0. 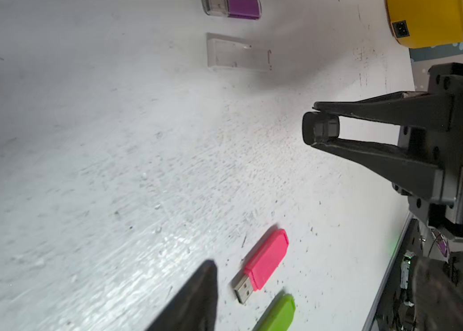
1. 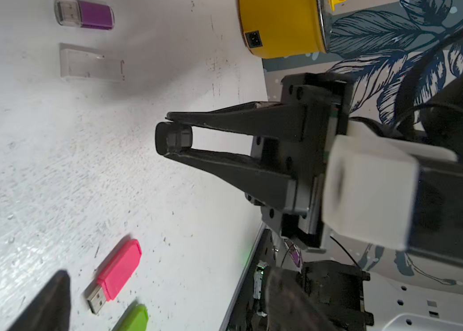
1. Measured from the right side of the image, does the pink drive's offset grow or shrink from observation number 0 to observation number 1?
Grow
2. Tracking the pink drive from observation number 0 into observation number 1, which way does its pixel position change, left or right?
Left
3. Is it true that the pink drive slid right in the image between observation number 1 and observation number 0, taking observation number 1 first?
Yes
